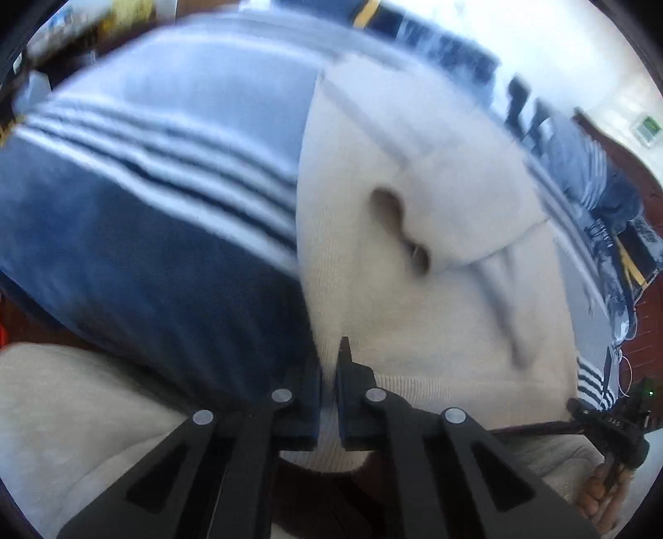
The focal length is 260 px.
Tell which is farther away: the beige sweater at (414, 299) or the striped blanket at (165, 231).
The beige sweater.
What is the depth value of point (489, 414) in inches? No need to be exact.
6 in.
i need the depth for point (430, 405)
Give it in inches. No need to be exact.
6 in.
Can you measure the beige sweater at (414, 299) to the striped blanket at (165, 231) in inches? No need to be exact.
7 in.
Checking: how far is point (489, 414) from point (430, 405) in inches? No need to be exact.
3 in.
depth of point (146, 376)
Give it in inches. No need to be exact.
4 in.
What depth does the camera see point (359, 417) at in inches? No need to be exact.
3 in.
